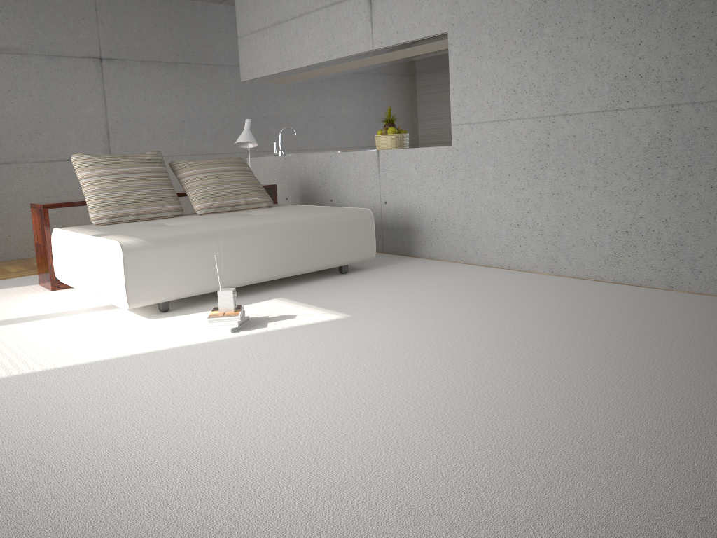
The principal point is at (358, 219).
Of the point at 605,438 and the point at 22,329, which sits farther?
the point at 22,329

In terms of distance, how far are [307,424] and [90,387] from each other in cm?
115

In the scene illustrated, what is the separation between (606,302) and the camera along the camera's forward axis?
12.5 ft

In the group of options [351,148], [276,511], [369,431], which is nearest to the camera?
[276,511]

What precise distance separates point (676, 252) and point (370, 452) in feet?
9.27

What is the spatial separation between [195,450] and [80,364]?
4.34 feet

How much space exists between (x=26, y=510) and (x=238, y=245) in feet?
8.73

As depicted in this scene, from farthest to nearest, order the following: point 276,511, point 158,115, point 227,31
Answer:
1. point 227,31
2. point 158,115
3. point 276,511

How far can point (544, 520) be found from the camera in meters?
1.64

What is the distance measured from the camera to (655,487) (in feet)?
5.78

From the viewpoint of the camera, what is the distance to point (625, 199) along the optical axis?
4187 millimetres

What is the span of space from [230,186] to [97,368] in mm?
2847

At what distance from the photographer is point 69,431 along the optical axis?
7.71 feet

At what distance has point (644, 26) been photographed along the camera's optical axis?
3969 millimetres

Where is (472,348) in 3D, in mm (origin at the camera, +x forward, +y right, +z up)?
(3069, 568, -640)

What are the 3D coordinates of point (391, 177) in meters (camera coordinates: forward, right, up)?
(5.92, 0.31, 0.40)

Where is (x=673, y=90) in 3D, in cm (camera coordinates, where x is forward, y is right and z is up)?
(387, 197, 81)

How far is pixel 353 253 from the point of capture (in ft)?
16.7

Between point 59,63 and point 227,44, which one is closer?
point 59,63

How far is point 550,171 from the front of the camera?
460 cm

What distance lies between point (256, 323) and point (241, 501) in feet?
6.44

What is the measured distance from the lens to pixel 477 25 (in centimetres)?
496

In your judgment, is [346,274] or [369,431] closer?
[369,431]
